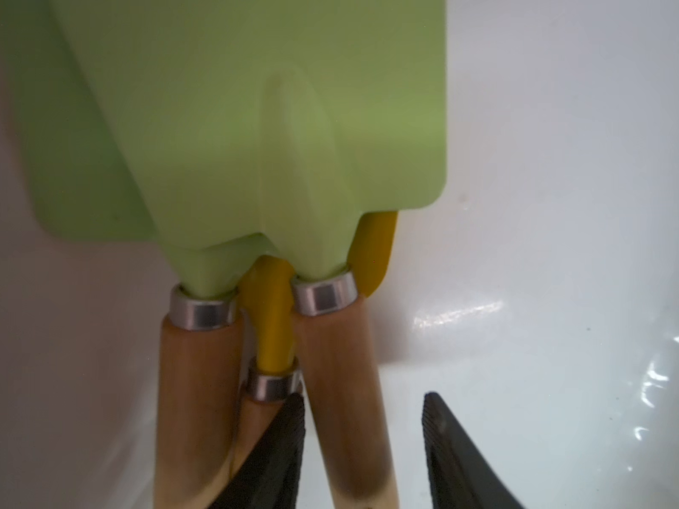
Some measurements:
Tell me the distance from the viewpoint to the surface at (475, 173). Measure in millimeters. I'd estimate 91 mm.
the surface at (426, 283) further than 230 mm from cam no
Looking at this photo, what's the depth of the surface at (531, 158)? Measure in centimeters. Maybe 8.9 cm.
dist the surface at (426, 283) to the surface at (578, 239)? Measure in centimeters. 5.8 cm
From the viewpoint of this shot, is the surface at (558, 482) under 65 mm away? no
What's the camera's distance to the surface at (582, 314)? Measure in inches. Roughly 4.2 in from the viewpoint.
